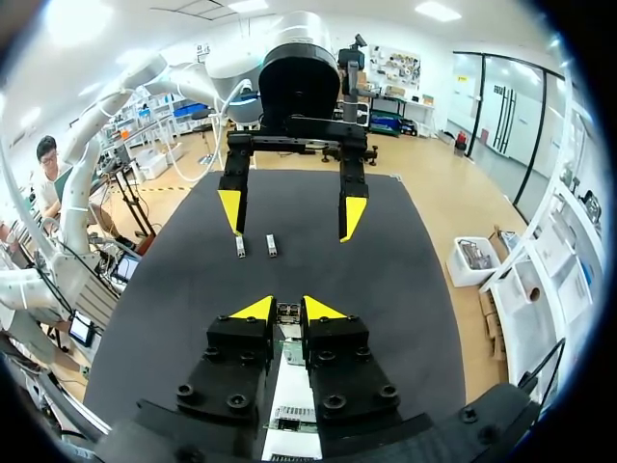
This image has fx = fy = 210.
The spot at pixel (320,117) has a depth from the camera of 17.7 centimetres.
The spot at pixel (169,335) and the spot at pixel (147,266) sit about 18.7 centimetres from each other.
The distance from the camera to the spot at pixel (309,241) is 42.2 centimetres.
In camera coordinates, the spot at pixel (147,266) has a depth of 37.1 centimetres.
The z-distance from the camera to the spot at pixel (169,335) is 26.3 centimetres.
Of the spot at pixel (291,83) and the spot at pixel (440,290), the more distant from the viewpoint is the spot at pixel (440,290).
